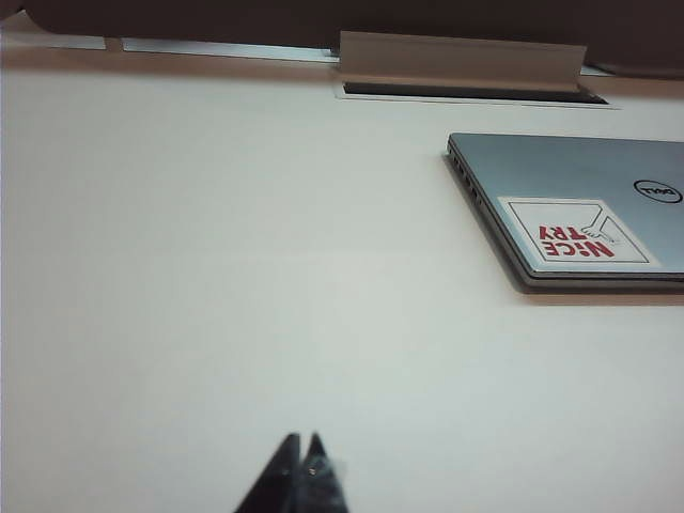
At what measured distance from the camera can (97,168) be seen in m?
0.42

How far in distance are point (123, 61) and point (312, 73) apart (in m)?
0.25

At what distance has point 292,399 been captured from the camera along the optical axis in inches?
9.73

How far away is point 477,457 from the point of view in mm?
230

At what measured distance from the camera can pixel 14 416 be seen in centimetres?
22.7

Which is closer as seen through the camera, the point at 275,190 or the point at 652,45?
the point at 275,190

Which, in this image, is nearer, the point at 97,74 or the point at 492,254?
the point at 492,254

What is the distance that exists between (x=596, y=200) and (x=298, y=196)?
24.7cm

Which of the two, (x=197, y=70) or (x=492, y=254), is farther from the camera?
(x=197, y=70)

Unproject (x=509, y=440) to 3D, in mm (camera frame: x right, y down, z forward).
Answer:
(77, 89, 238)

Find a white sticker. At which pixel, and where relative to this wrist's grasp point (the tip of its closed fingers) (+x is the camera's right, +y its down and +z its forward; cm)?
(576, 231), offset (17.6, -5.7, 26.6)

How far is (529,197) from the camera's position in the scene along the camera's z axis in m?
0.40

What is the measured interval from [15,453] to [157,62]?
1.898ft

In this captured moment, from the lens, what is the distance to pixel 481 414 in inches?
9.82

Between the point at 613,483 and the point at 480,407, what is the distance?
6.6cm

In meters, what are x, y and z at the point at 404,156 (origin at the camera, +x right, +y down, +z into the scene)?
(0.054, -0.102, 0.489)

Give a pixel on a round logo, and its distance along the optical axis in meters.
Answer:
(657, 191), 0.424 meters

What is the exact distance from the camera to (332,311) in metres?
0.30

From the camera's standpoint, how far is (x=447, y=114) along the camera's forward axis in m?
0.59
